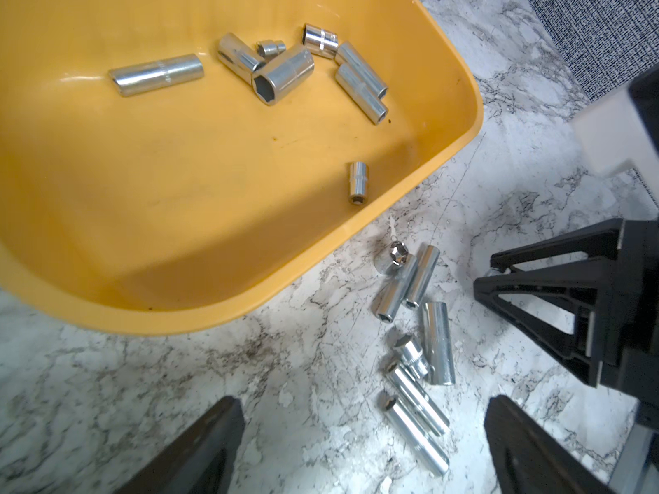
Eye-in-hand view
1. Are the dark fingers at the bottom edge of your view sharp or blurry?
Blurry
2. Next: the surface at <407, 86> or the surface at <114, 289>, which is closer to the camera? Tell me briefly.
The surface at <114, 289>, by the look of it.
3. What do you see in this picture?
Shiny metal sockets lie in a yellow plastic bin and on a marble-patterned surface beside it, with a black gripper at the right and dark fingers at the bottom edge.
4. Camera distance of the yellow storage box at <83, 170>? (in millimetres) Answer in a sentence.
I'd estimate 140 mm.
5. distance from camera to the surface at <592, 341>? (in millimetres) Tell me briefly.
Close to 118 mm.
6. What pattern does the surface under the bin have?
Grey and white marbling
